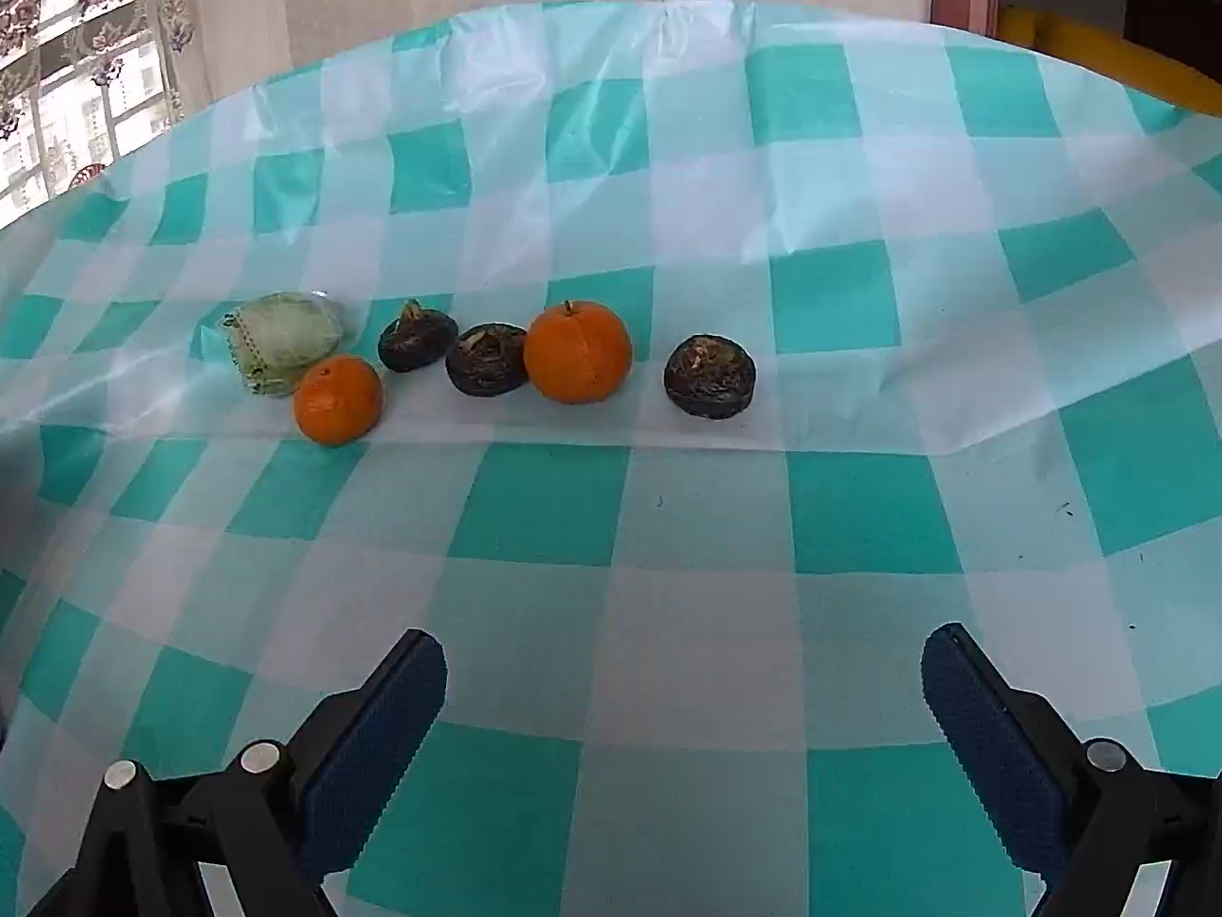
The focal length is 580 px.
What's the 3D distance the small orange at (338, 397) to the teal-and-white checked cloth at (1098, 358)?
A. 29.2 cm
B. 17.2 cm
A. 29.2 cm
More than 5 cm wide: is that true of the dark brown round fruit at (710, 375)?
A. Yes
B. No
B. No
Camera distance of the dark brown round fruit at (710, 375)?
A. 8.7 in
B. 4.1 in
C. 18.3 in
A. 8.7 in
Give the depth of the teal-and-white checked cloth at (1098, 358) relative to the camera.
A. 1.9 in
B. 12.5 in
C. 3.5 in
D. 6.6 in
D. 6.6 in
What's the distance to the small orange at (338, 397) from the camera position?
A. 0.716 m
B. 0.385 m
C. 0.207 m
C. 0.207 m
